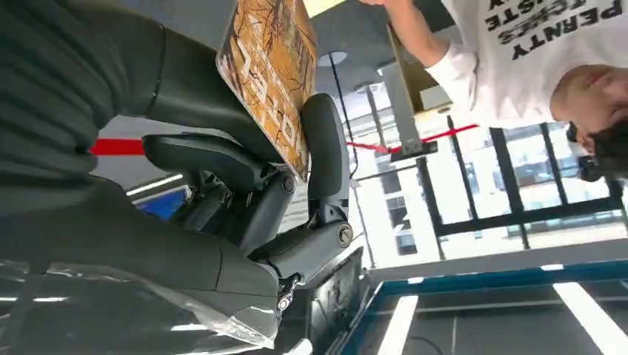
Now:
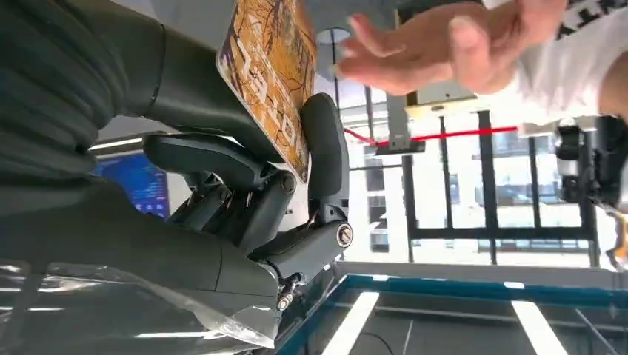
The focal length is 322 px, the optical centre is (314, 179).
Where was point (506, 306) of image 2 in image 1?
[548, 290]
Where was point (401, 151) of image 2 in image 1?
[415, 154]
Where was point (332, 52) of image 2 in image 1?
[333, 72]
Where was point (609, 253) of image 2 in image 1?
out of view
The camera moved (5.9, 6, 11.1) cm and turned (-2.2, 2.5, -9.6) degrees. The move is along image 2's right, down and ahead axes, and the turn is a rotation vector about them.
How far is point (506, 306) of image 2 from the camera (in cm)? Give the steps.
Match in image 1: (548, 290)
Lens distortion: small
Corrected for the turn = (548, 290) rotated by (2.2, -2.5, 9.6) degrees = (505, 308)
Disparity in y = 308 - 306 = 2 px, too small to triangulate
Depth by eye ≈ 323.6 cm
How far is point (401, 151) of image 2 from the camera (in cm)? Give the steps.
Match in image 1: (415, 154)
Lens distortion: small
Corrected for the turn = (415, 154) rotated by (2.2, -2.5, 9.6) degrees = (404, 158)
Disparity in y = 158 - 151 = 7 px, too small to triangulate
Depth by eye ≈ 327.7 cm
